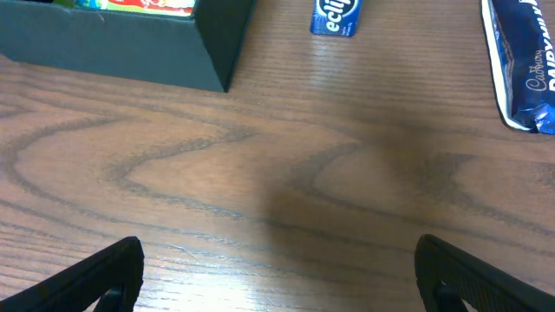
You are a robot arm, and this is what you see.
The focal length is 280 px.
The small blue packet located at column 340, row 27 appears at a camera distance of 9.2 in.
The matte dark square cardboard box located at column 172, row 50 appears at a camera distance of 7.4 in.
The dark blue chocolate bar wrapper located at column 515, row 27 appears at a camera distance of 8.4 in.
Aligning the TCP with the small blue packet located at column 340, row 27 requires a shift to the right.
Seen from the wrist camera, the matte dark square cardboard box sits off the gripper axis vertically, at 2.2 in up.
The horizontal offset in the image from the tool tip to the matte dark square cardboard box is 2.8 in left.
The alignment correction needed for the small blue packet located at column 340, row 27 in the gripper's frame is 2.1 in right and 2.8 in up.
